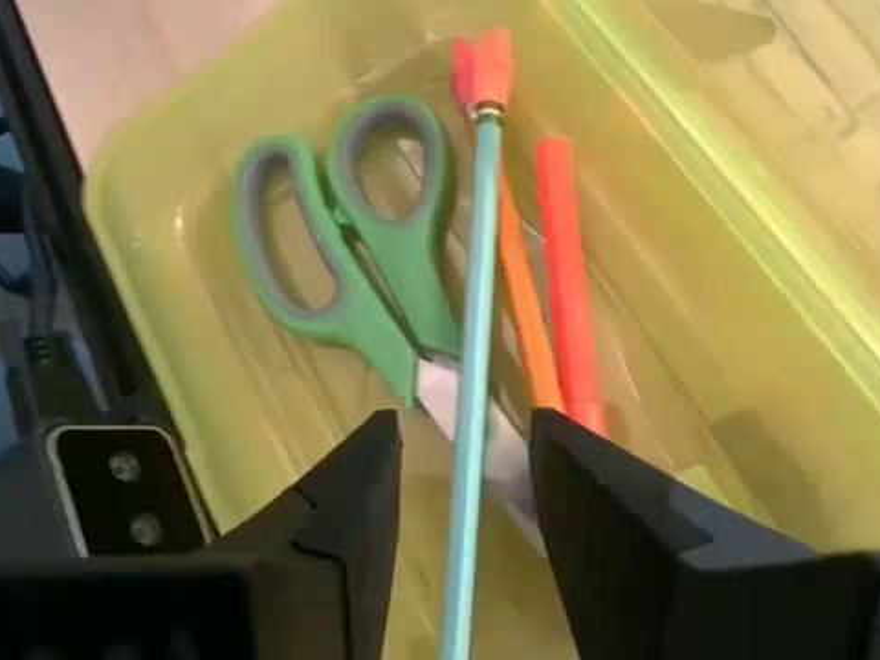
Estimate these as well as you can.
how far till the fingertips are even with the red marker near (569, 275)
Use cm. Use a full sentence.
Projected onto the approach axis, the distance from the fingertips to the red marker near (569, 275) comes to 6 cm.
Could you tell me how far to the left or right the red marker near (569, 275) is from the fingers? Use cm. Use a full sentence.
The sideways correction needed to align the end effector with the red marker near (569, 275) is 3 cm to the right.
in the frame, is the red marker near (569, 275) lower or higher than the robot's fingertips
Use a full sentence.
In the frame, the red marker near (569, 275) appears higher than the robot's fingertips.
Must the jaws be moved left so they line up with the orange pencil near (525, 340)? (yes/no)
no
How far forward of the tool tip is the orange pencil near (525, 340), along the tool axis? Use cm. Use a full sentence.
Along where the gripper points, the separation between its tips and the orange pencil near (525, 340) is 6 cm.
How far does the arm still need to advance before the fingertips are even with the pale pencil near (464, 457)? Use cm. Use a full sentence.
Projected onto the approach axis, the distance from the fingertips to the pale pencil near (464, 457) comes to 3 cm.
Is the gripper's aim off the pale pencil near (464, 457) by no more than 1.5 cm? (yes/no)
no
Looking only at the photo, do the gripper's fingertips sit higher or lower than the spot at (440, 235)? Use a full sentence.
In the photo, the gripper's fingertips appear lower than the spot at (440, 235).
